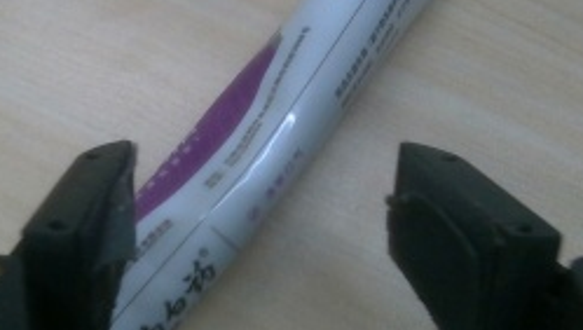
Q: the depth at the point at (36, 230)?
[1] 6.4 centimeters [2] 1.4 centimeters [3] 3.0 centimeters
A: [1]
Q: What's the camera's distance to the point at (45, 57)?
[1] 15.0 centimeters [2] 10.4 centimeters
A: [1]
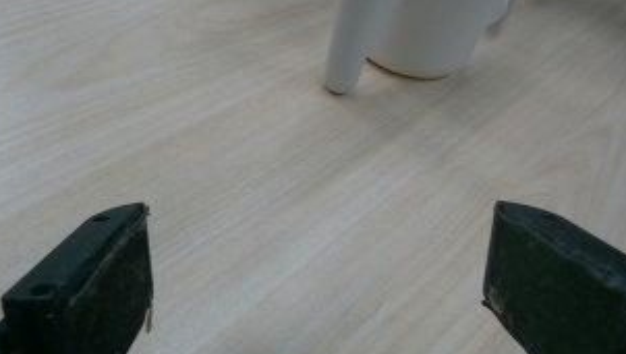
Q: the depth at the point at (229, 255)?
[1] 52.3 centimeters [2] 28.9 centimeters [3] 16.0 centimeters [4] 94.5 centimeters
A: [3]
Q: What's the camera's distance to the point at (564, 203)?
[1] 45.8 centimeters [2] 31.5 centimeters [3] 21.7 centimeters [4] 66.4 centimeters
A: [3]
